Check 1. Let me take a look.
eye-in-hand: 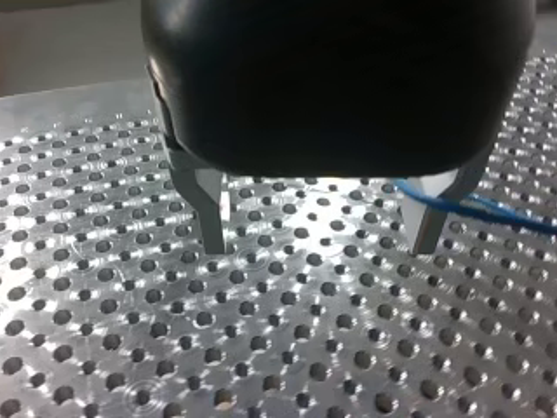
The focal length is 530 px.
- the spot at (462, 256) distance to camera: 26.6 cm
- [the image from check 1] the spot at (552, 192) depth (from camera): 30.7 cm
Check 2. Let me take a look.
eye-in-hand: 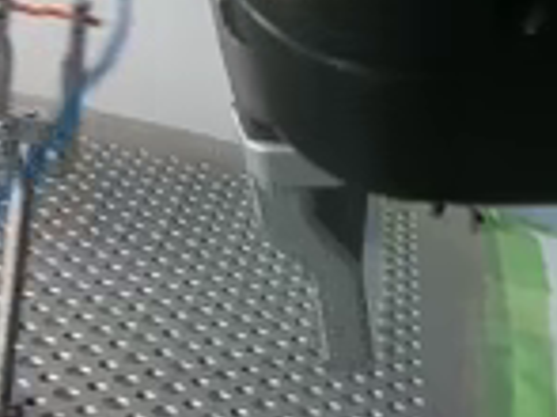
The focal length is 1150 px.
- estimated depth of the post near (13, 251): 45.3 cm
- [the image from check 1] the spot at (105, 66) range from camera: 187.3 cm
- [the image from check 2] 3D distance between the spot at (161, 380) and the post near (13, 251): 10.2 cm
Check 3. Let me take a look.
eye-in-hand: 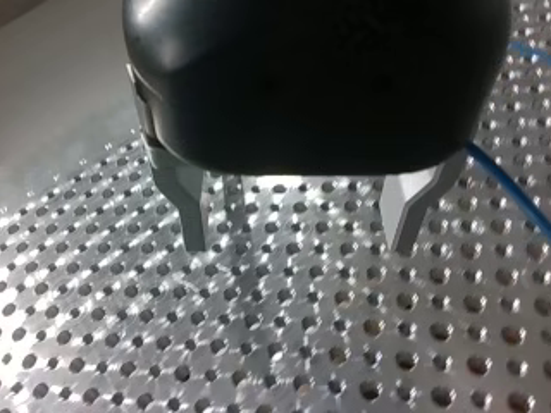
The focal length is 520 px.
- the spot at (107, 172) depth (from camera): 34.6 cm
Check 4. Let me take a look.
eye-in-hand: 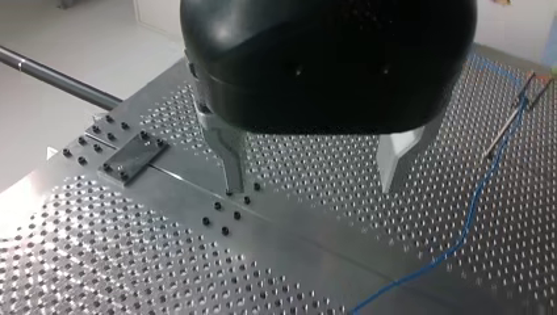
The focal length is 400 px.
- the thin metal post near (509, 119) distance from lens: 76.3 cm
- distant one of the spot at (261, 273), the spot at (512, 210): the spot at (512, 210)
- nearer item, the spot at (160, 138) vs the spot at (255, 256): the spot at (255, 256)
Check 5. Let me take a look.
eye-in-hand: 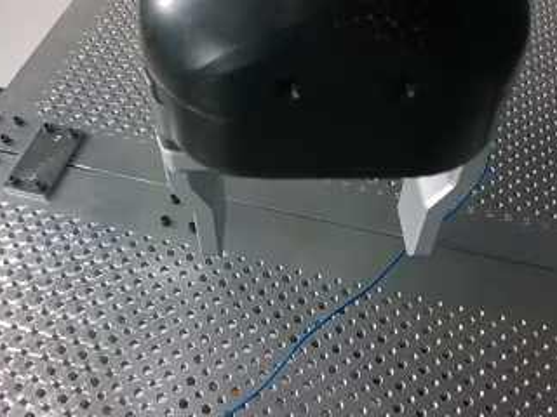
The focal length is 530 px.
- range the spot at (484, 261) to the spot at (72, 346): 41.2 cm
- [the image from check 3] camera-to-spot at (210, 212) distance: 30.2 cm
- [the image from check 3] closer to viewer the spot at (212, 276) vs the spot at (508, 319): the spot at (508, 319)
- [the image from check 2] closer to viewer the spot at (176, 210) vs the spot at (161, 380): the spot at (161, 380)
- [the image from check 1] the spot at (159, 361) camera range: 22.1 cm
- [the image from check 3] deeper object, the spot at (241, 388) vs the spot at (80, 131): the spot at (80, 131)
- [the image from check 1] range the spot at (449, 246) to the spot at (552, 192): 8.1 cm
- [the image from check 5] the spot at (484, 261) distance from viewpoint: 54.9 cm
